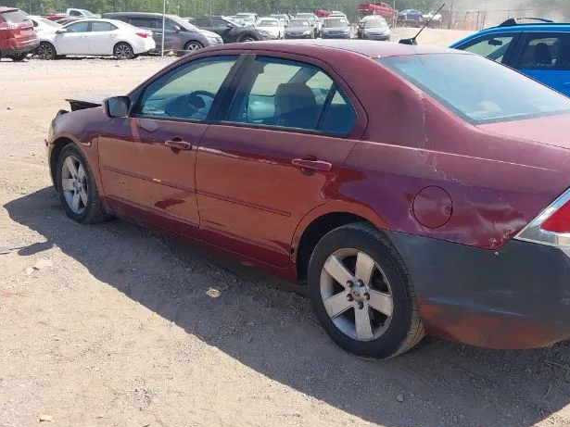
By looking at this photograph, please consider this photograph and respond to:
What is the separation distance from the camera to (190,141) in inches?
165

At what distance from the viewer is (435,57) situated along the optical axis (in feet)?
12.6

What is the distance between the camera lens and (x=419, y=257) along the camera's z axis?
2976mm

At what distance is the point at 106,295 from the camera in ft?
13.9

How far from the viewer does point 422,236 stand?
2954 mm

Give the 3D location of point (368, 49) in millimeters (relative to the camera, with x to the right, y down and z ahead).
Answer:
(476, -935, 3724)

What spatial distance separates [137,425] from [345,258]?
1.26 m

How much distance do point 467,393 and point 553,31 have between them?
5.24 meters

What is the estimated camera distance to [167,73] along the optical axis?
4636mm

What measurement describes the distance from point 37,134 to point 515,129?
7196mm

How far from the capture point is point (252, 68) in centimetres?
404

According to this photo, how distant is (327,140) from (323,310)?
91cm

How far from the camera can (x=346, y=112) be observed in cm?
343

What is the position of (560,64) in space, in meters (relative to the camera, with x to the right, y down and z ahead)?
(2.96, -1.60, 6.93)

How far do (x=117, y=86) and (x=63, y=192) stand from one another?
30.7 feet

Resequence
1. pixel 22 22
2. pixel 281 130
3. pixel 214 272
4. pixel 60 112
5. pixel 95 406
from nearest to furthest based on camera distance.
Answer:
pixel 95 406
pixel 281 130
pixel 214 272
pixel 60 112
pixel 22 22

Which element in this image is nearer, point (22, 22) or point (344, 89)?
point (344, 89)

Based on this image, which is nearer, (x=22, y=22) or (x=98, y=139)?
(x=98, y=139)

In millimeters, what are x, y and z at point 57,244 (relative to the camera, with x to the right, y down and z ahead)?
(-1702, 235, 5052)

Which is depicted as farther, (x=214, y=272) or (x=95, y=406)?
(x=214, y=272)

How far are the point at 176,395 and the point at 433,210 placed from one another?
4.85 feet

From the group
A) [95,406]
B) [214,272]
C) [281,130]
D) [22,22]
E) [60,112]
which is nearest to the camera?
[95,406]

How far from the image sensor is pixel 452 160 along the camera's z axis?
9.59 feet
